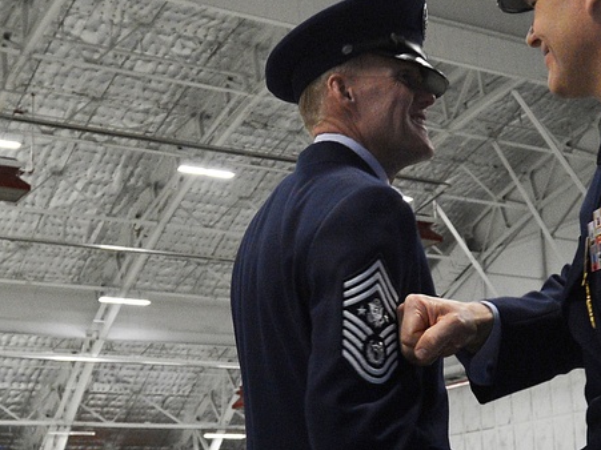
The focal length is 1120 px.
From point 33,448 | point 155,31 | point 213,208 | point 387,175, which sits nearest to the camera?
point 387,175

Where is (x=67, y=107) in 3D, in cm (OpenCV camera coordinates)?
(-400, -201, 1934)

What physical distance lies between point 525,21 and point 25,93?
7863 mm

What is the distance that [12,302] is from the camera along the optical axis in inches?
921

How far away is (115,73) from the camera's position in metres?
18.2

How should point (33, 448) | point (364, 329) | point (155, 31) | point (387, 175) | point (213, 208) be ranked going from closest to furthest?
point (364, 329) < point (387, 175) < point (155, 31) < point (213, 208) < point (33, 448)

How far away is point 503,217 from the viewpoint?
2504 cm

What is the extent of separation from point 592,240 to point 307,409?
434 millimetres

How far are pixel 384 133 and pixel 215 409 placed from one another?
1072 inches

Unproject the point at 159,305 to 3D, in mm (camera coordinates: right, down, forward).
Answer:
(-3130, 1789, 24688)

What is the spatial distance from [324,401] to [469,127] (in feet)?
69.4

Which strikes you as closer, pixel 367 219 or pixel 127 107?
pixel 367 219

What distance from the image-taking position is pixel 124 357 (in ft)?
81.2

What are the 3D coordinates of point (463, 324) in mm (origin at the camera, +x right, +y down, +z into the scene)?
(217, 133, 1494)

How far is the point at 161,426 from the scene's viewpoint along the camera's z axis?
27.0m

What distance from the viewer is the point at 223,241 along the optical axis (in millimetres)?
23931

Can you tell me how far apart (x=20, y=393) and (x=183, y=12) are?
489 inches

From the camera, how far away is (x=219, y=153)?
64.2 ft

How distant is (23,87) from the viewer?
1797cm

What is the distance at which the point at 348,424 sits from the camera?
1430 mm

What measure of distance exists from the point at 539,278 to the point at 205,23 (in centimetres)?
1001

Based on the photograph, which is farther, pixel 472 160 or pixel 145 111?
pixel 472 160

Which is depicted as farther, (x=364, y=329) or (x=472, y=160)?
(x=472, y=160)
